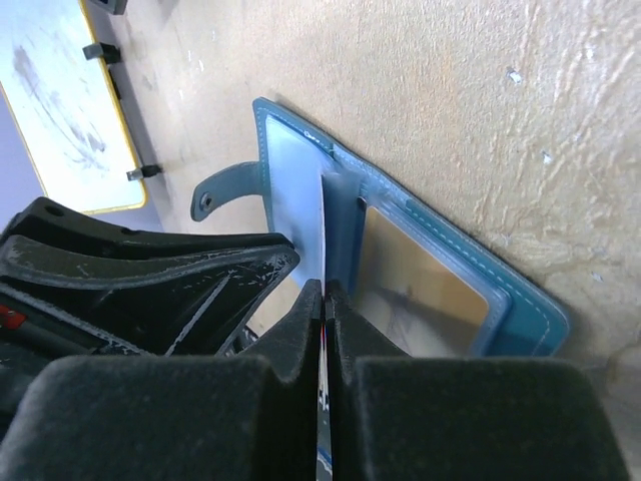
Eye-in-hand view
The surface at x=283, y=28 has a depth from the camera of 159mm.
Comparing the surface at x=579, y=111 and the surface at x=205, y=79, the more distant object is the surface at x=205, y=79.
The z-distance from the camera to the surface at x=506, y=305 is 105mm.
Looking through the camera, the surface at x=409, y=81 is about 114mm away.
Out of the surface at x=189, y=279 and the surface at x=349, y=204, the one further from the camera is the surface at x=189, y=279.
distance from the surface at x=349, y=204 to the surface at x=506, y=305 is roughly 68mm
The straight-line distance between the surface at x=579, y=111 and the surface at x=283, y=28 is 122mm.
